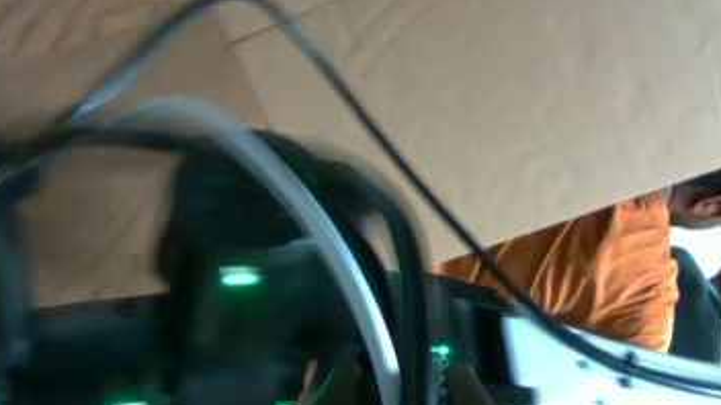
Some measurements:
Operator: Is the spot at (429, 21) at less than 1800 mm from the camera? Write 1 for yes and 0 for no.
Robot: 1
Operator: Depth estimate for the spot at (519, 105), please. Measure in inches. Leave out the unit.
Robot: 35.0
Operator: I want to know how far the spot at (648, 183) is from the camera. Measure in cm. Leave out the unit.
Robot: 89.9
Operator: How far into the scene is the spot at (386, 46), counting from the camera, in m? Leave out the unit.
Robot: 0.889
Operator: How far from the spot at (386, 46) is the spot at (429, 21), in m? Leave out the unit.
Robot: 0.067
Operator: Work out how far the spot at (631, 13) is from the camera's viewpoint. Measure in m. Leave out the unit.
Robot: 0.816
